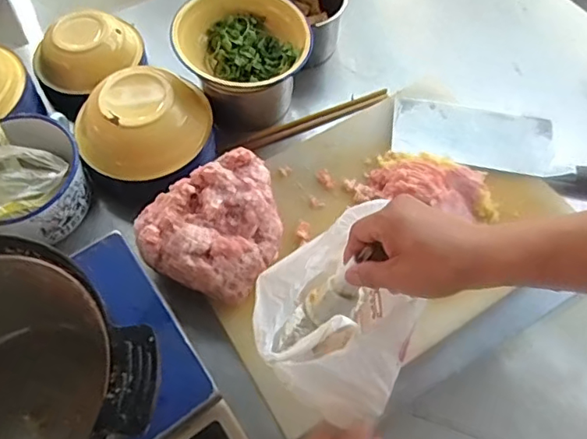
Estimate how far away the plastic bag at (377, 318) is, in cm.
52.8
